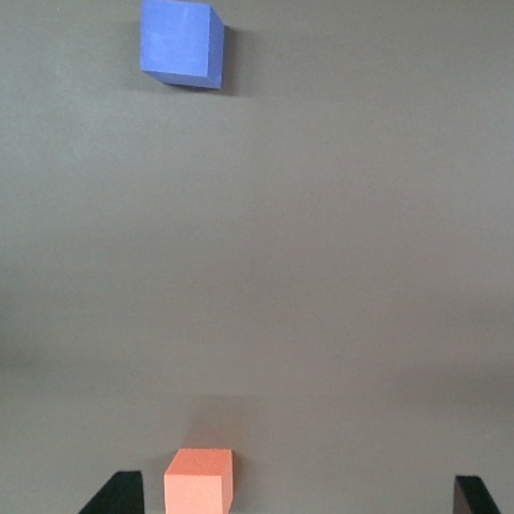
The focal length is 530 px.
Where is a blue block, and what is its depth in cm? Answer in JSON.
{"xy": [181, 31], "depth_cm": 45.0}
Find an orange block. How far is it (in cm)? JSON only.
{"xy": [200, 491], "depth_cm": 54.5}
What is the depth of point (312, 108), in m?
0.53
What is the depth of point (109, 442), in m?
0.59
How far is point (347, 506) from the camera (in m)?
0.61
